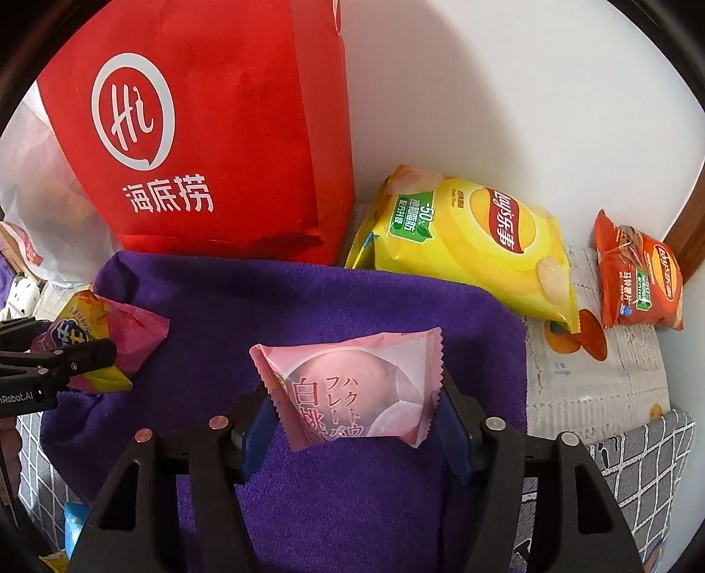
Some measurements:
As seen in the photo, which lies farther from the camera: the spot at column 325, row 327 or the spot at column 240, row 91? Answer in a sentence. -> Of the spot at column 325, row 327 and the spot at column 240, row 91, the camera is farther from the spot at column 325, row 327.
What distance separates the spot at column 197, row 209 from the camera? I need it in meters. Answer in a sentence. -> Relative to the camera, the spot at column 197, row 209 sits at a depth of 0.143m.
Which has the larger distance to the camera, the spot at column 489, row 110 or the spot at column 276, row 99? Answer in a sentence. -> As for the spot at column 489, row 110 and the spot at column 276, row 99, the farther away is the spot at column 489, row 110.
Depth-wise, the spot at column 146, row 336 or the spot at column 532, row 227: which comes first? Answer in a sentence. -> Between the spot at column 532, row 227 and the spot at column 146, row 336, the nearer to the camera turns out to be the spot at column 146, row 336.
